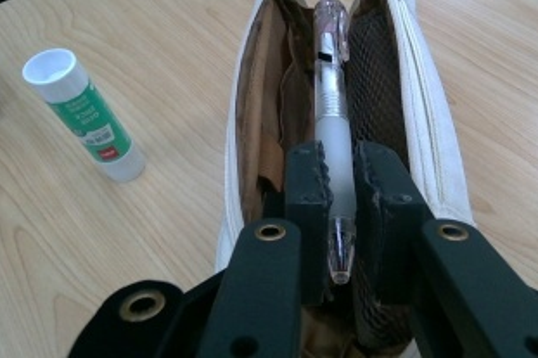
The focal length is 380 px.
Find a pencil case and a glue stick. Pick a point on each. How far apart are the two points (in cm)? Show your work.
Pencil case: at (284, 120), depth ≈ 18.3 cm
Glue stick: at (54, 73), depth ≈ 18.3 cm
Offset in the image plane ≈ 11.5 cm
Depth offset = 18.3 − 18.3 = 0.0 cm
Distance = √(offset in the image plane² + depth offset²) = √(11.5² + 0.0²) = 11.5 cm
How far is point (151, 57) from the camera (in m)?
0.327
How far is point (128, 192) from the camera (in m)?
0.252
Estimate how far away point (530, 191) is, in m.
0.246
